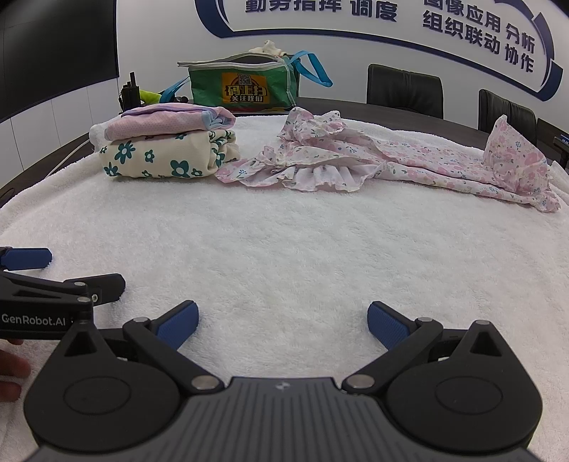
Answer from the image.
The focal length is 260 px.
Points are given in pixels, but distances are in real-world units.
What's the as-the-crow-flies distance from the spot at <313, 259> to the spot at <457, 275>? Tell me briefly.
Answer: Somewhere around 115 mm.
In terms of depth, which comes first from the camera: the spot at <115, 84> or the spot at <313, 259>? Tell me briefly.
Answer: The spot at <313, 259>, I think.
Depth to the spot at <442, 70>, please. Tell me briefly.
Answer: Roughly 1754 mm from the viewpoint.
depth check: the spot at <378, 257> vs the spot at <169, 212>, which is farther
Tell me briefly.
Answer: Looks like the spot at <169, 212>.
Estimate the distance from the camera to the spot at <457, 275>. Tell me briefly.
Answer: Its depth is about 173 mm.
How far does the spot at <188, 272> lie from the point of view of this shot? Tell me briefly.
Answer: 176 mm from the camera.
